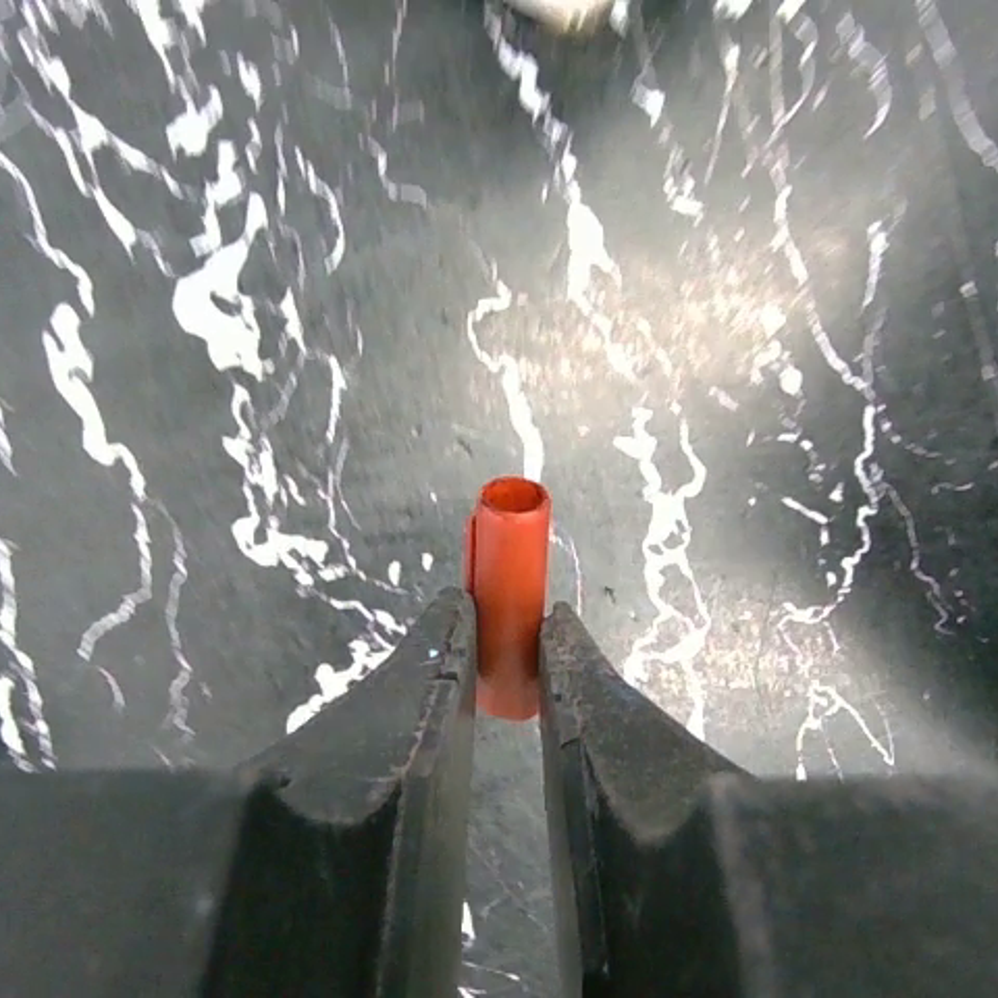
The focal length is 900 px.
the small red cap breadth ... 1.1 centimetres.
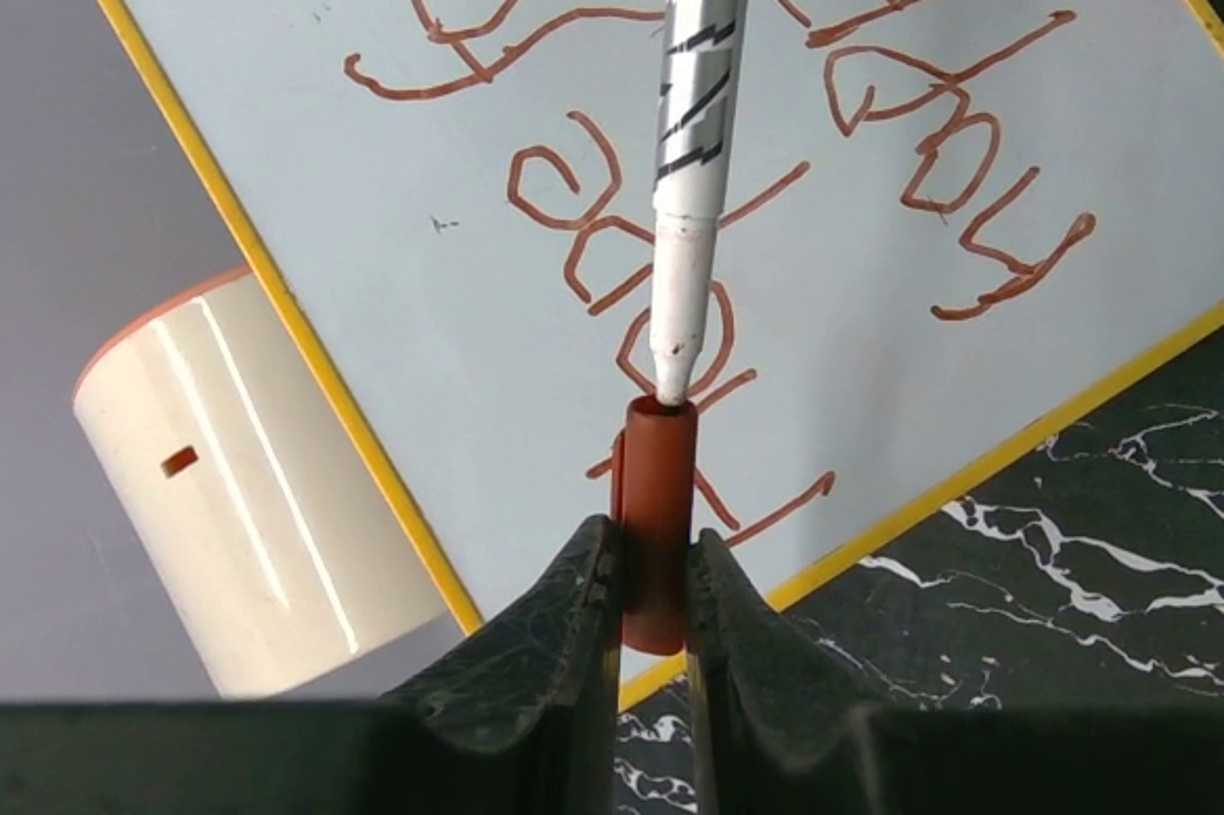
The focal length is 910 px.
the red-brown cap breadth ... 1.0 centimetres.
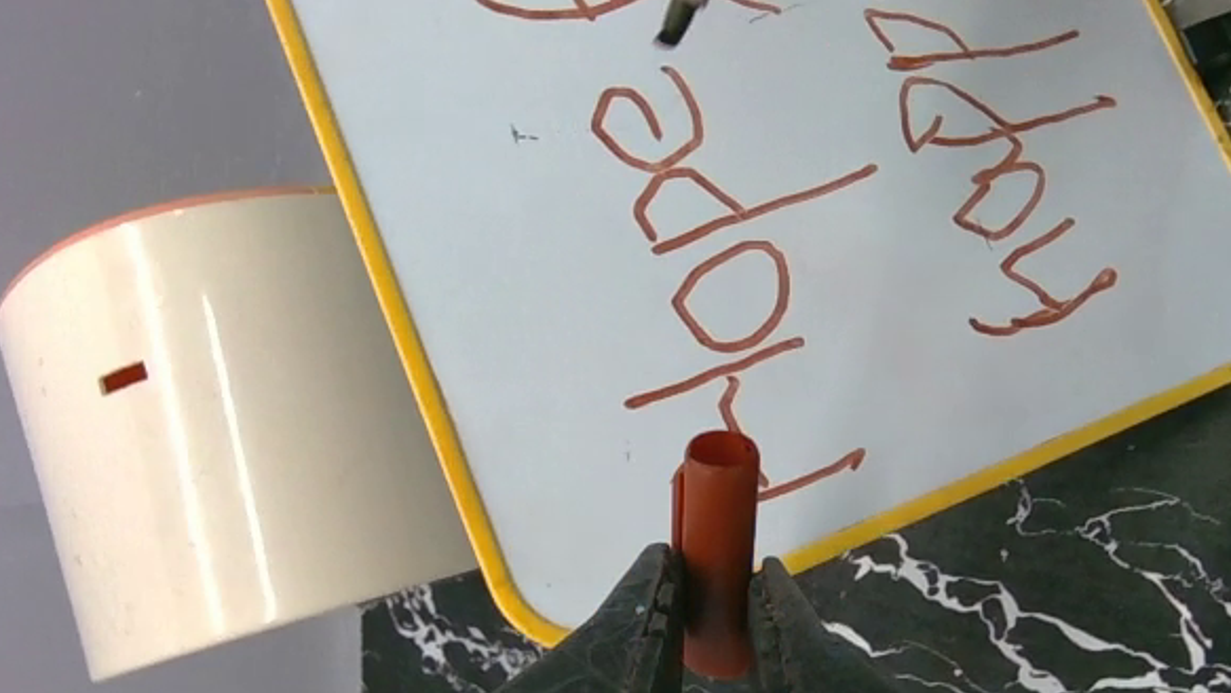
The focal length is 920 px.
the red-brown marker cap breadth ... 1.2 centimetres.
